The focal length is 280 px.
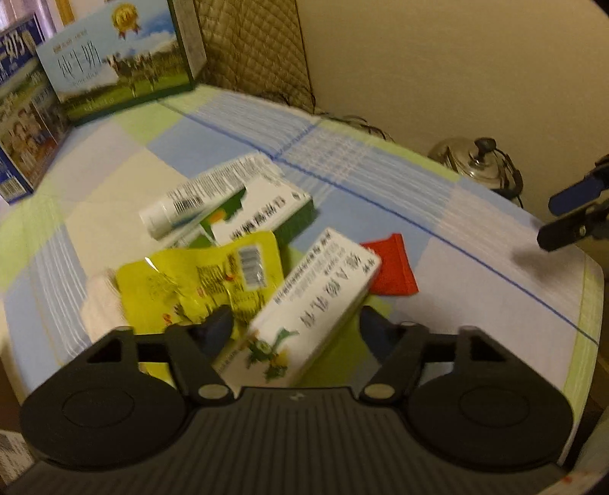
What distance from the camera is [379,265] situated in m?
0.149

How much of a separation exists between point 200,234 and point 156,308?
0.068 meters

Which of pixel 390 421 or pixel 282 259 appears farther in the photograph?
pixel 282 259

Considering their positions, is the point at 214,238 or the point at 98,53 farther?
the point at 98,53

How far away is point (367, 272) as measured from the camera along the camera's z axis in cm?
14.6

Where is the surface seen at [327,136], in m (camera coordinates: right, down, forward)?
(0.032, -0.111, 0.289)

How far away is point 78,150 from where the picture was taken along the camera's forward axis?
1.096ft

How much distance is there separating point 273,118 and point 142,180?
6.52 inches

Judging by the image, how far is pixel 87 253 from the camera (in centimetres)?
22.6

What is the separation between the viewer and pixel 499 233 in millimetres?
203

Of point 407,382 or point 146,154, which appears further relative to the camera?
point 146,154

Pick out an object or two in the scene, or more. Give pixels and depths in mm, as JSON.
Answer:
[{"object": "white tube", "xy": [198, 202], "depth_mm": 228}, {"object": "table", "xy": [476, 244], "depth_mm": 200}, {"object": "white box", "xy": [312, 305], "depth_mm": 145}, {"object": "red packet", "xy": [392, 267], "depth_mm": 177}, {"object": "yellow packet", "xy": [198, 286], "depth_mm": 158}]

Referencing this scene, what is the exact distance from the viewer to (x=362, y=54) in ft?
2.065

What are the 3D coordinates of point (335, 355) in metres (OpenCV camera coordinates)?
(0.023, 0.072, 0.166)

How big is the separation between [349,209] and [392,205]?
38 mm

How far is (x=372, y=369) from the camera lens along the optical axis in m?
0.160

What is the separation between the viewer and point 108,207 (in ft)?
0.842

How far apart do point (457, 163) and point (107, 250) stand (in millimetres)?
559
